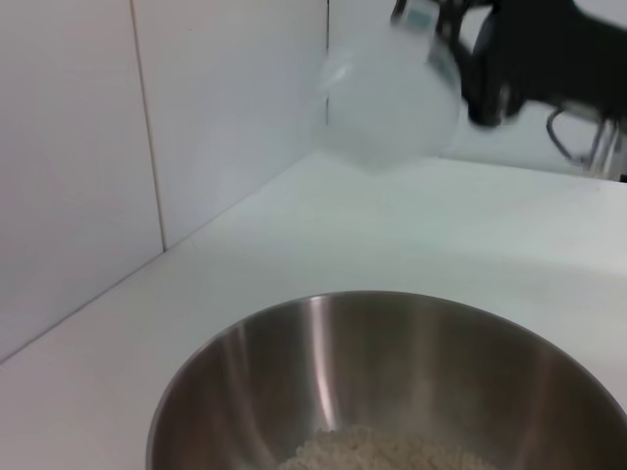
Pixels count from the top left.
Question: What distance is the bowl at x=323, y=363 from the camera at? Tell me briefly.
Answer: I'd say 38.4 cm.

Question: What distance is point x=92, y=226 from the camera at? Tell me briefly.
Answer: I'd say 50.7 cm.

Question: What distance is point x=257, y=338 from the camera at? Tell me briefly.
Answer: I'd say 35.4 cm.

